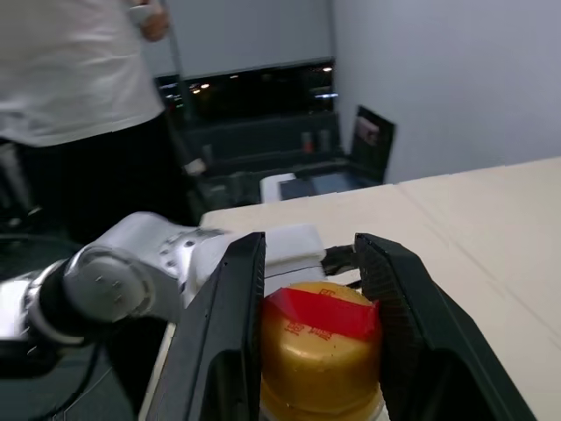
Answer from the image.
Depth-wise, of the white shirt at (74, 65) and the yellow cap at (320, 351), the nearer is the yellow cap.
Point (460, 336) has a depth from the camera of 6.1cm.
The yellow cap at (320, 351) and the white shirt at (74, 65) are 82.4cm apart.
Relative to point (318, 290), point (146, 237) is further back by 16.8cm.
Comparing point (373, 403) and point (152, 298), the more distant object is point (152, 298).
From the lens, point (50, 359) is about 24.5cm away.
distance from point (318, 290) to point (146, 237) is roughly 19.8cm
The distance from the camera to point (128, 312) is 23.8cm.
